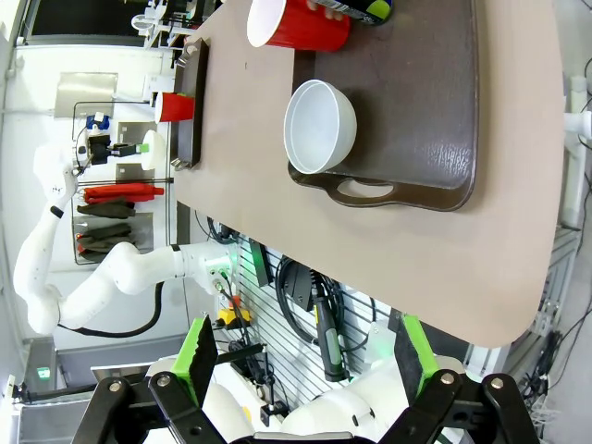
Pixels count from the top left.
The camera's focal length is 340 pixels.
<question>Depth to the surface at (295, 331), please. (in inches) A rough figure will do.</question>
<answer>32 in or so.</answer>
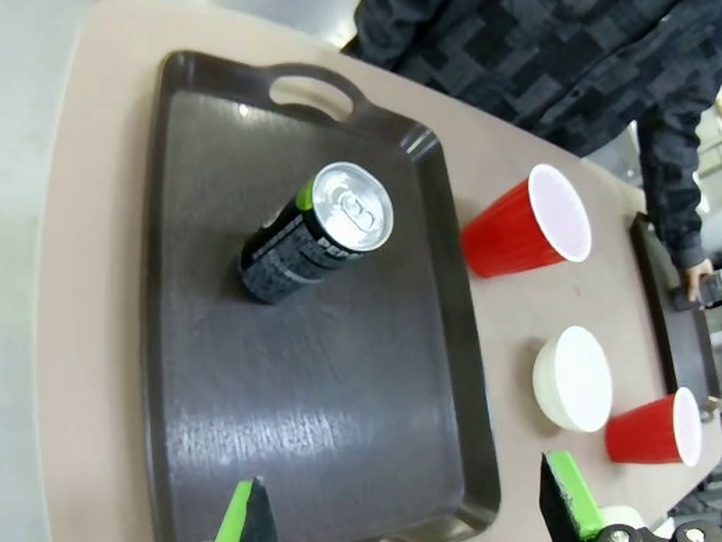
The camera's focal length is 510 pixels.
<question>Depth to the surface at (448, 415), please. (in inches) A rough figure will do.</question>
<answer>17 in or so.</answer>
